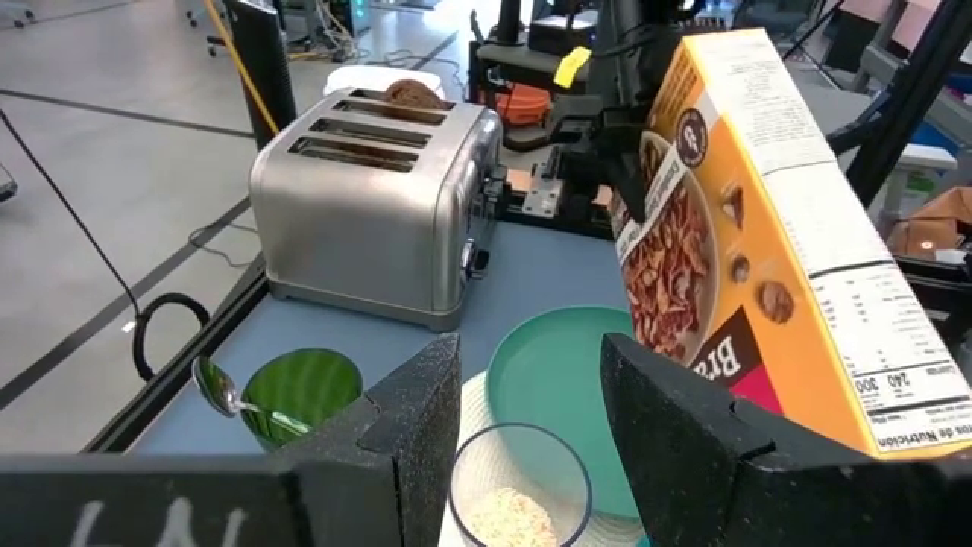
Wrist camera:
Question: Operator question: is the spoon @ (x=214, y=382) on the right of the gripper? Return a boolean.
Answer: False

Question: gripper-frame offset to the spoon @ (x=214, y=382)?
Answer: 0.202 m left / 0.128 m down / 0.197 m forward

